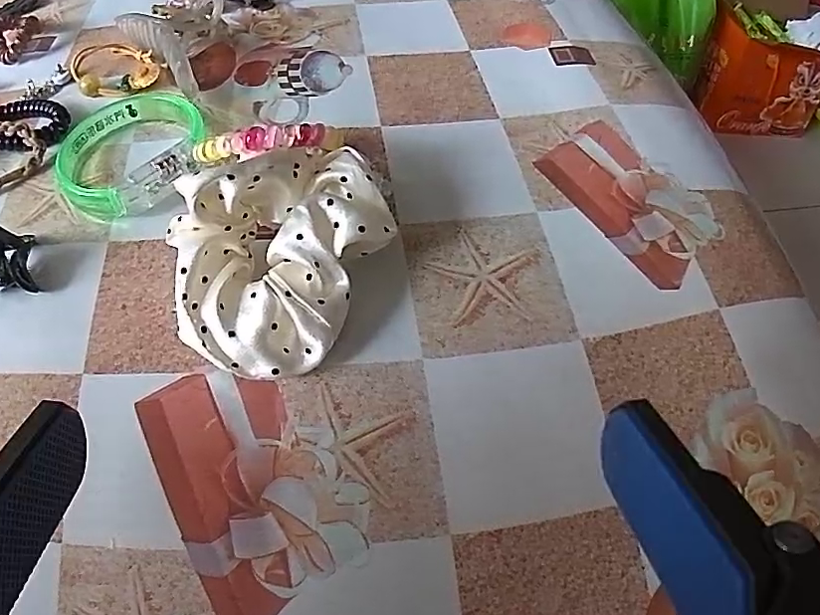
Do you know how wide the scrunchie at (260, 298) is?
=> roughly 7.4 cm
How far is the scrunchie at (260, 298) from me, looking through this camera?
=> Its depth is about 21.3 cm.
